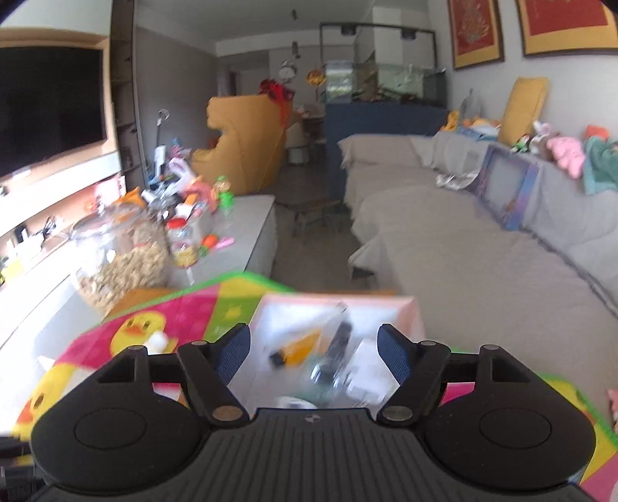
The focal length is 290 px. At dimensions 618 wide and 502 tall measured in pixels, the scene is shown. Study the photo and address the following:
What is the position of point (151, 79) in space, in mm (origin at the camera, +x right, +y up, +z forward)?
(-1928, 2165, 2551)

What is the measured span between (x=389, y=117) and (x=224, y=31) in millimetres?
3945

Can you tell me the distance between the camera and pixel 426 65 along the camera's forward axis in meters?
2.121

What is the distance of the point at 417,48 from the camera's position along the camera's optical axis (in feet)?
7.349

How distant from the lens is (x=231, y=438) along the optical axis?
0.048m

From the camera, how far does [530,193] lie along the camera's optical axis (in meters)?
0.827

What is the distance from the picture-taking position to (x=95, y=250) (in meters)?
0.548

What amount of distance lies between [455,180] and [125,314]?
1456mm

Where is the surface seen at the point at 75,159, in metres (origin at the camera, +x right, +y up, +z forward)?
(-2.025, 0.858, 1.718)

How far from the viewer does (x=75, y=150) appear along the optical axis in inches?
66.36

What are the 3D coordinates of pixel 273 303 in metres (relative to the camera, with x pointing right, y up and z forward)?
(-0.050, -0.056, 0.367)

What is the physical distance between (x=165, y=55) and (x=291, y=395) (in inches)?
164.23

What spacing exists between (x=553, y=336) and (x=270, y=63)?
5948 millimetres

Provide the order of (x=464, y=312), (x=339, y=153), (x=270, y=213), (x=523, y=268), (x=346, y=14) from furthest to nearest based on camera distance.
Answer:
(x=346, y=14)
(x=339, y=153)
(x=270, y=213)
(x=523, y=268)
(x=464, y=312)

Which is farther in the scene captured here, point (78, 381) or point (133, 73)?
point (133, 73)

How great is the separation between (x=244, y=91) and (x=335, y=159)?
4.104m

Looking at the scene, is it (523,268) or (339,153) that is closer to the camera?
(523,268)

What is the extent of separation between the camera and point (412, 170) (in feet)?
5.647

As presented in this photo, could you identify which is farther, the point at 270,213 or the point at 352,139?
the point at 352,139

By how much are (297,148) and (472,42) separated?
9.146 ft

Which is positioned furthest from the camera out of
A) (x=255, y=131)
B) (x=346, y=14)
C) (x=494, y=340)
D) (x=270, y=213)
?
(x=346, y=14)

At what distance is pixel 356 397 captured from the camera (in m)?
0.276

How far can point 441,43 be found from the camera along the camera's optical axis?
5.746ft
